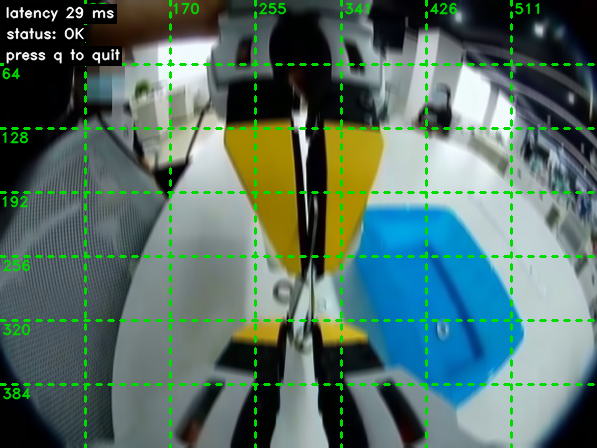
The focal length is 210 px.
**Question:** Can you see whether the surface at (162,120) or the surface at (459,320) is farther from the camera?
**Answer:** surface at (162,120)

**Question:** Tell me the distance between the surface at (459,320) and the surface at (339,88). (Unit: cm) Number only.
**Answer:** 21.5

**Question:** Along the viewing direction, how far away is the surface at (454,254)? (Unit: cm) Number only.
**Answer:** 17.2

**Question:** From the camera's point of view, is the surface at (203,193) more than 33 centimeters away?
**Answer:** no

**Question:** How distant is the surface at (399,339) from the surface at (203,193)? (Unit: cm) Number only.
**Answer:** 27.5

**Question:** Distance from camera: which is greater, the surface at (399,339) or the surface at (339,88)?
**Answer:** surface at (399,339)

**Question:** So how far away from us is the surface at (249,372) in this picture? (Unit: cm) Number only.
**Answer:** 5.6

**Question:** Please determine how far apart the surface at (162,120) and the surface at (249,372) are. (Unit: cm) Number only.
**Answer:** 359.5

